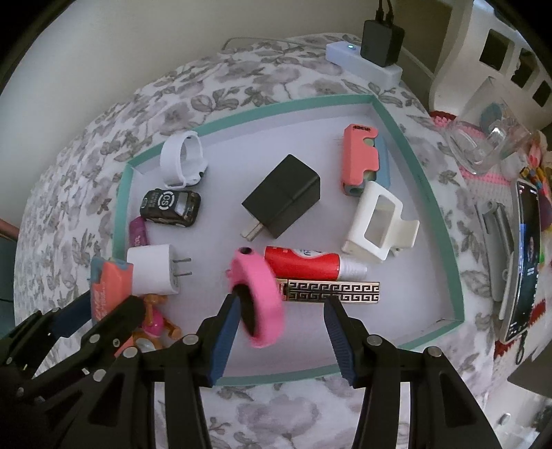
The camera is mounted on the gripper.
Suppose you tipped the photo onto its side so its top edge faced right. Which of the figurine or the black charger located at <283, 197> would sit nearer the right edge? the black charger
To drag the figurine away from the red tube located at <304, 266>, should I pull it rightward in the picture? no
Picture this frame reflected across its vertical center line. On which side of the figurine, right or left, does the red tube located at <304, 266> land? left
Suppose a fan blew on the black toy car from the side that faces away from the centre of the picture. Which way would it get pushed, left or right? right
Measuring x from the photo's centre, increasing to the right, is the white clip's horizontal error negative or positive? positive
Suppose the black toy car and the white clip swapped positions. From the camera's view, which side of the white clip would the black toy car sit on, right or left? right
